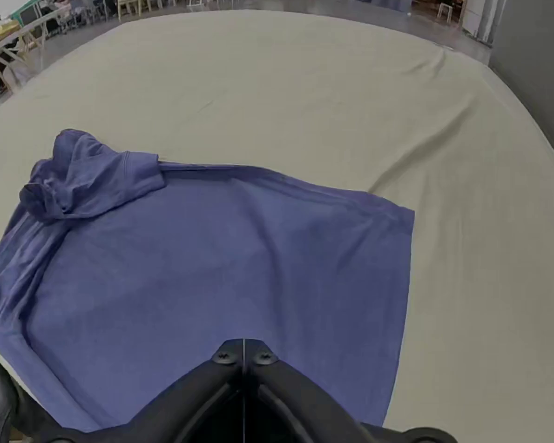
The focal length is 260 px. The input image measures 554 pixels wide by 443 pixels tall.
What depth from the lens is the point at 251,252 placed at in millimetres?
283

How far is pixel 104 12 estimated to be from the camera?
3.629 m

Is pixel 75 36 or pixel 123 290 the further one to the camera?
pixel 75 36

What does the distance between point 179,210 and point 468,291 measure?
1.211ft

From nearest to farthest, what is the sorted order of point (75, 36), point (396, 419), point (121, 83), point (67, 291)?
point (396, 419) < point (67, 291) < point (121, 83) < point (75, 36)

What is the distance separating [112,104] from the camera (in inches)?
19.00

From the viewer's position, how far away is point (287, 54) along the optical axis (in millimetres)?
626

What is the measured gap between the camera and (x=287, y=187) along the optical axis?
34.1 cm

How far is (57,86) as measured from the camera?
0.601 meters

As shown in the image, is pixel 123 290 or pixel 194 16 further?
pixel 194 16

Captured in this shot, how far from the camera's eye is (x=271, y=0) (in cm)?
383.1

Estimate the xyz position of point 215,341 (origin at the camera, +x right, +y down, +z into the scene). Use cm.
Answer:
(-5.5, 11.3, 22.6)

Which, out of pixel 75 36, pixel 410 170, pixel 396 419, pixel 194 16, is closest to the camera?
pixel 396 419

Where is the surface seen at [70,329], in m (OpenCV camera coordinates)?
(-0.221, 0.120, 0.212)

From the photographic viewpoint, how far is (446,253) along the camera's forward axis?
292mm

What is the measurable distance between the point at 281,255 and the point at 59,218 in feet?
1.008

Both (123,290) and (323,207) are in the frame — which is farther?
(323,207)

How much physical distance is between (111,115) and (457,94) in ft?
2.830

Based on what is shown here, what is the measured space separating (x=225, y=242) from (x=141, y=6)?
5.732 m

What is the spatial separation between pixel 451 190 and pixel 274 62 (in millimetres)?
496

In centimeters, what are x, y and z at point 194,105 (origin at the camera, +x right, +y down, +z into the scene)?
(-15.4, -22.4, 46.1)

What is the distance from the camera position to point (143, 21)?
1.065m

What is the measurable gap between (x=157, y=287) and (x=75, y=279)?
0.112 metres
